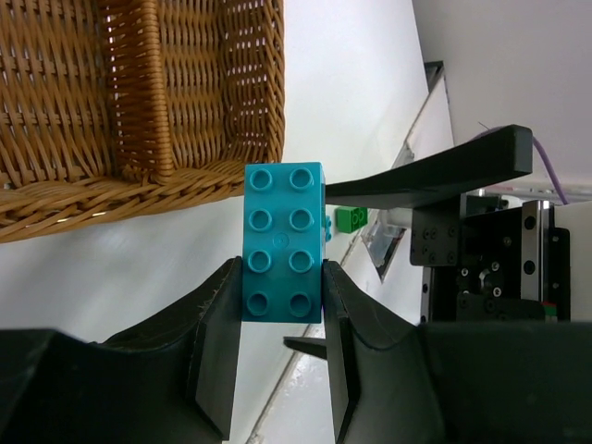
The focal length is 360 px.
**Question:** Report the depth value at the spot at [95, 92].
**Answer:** 21.8 centimetres

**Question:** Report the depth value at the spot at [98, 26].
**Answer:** 21.3 centimetres

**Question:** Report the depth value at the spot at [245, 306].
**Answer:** 14.1 centimetres

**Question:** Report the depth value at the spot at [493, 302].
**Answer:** 16.9 centimetres

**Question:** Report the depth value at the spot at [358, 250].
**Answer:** 52.5 centimetres

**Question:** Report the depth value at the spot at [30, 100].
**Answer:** 19.4 centimetres

